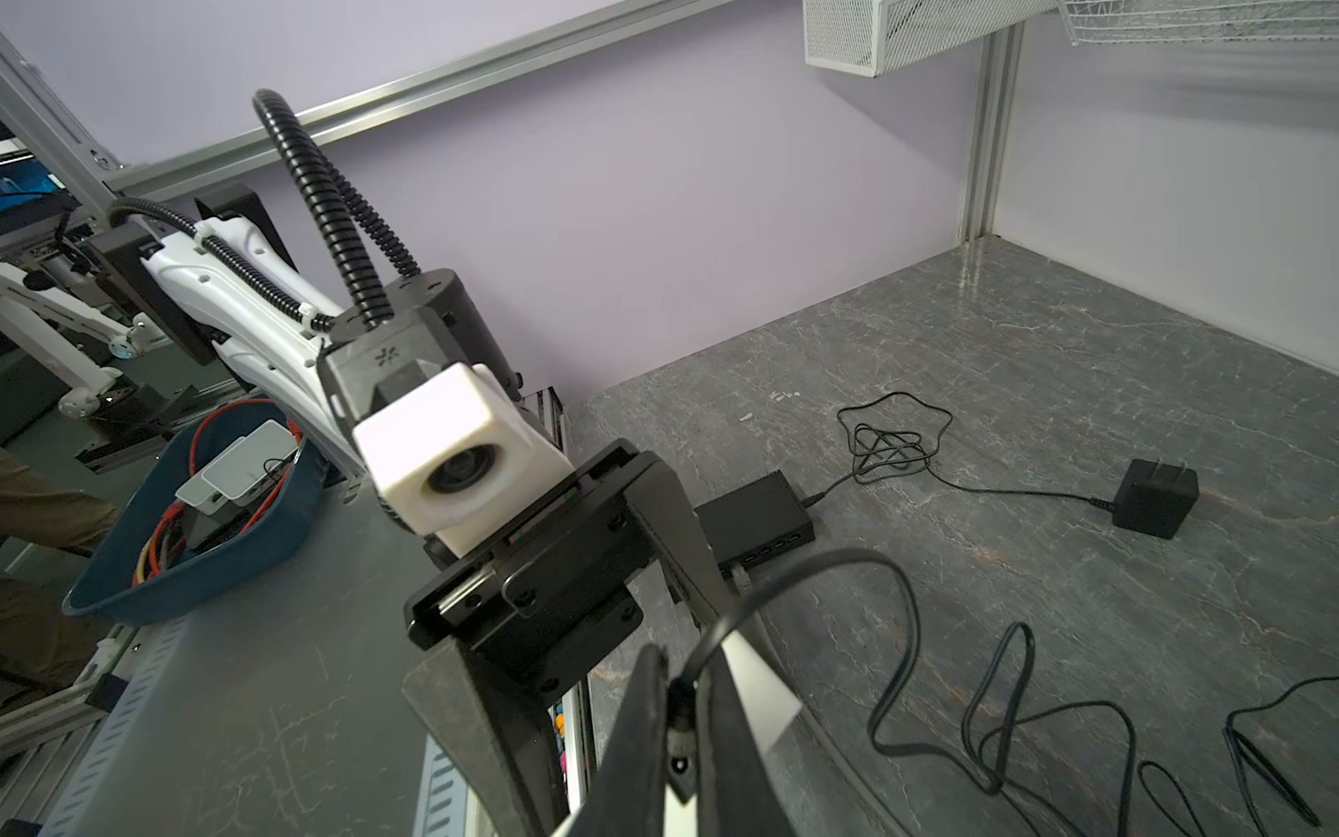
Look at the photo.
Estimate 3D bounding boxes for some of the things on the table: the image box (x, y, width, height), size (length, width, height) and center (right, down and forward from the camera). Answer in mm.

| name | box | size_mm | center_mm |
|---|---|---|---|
| black power adapter | [1112, 459, 88, 80] | [38, 28, 50] | [363, 59, 353] |

